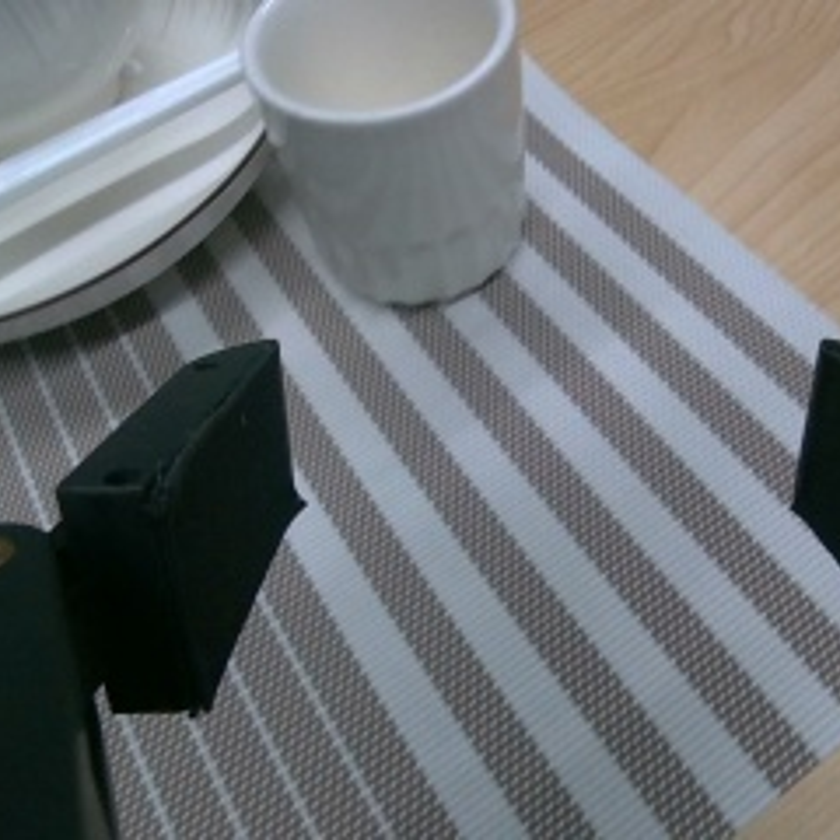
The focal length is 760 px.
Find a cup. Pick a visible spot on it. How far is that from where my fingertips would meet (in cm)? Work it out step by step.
Where the fingertips would meet: pixel (534, 387), depth ≈ 10.8 cm
Cup: pixel (393, 148), depth ≈ 16.6 cm
Forward = object depth − fingertip depth = 16.6 − 10.8 = 5.8 cm
Right of the fingertips ≈ -2.8 cm
Down from the fingertips ≈ -5.5 cm
Total distance = √(forward² + right² + down²) = √(5.8² + (-2.8)² + (-5.5)²) = 8.5 cm
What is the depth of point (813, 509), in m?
0.104
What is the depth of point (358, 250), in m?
0.197
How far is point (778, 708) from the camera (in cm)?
16.0
